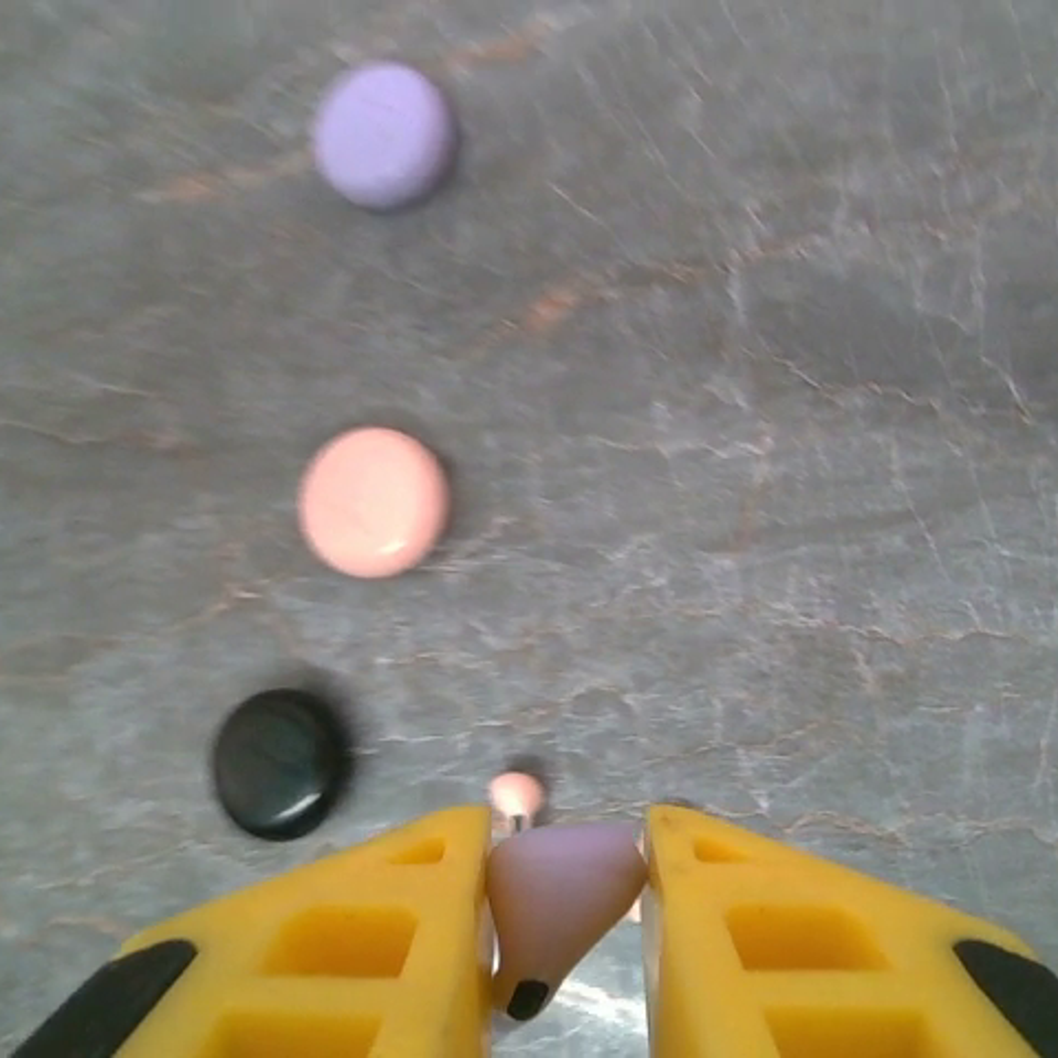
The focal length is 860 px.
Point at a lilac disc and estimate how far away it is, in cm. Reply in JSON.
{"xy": [384, 137], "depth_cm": 29.1}
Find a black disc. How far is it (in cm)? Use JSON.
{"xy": [285, 765], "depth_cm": 27.8}
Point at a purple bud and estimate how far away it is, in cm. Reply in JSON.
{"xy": [558, 878], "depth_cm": 8.7}
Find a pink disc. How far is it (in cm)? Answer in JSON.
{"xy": [375, 501], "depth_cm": 27.6}
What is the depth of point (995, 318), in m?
0.245
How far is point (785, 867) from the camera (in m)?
0.075
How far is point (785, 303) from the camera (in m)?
0.264
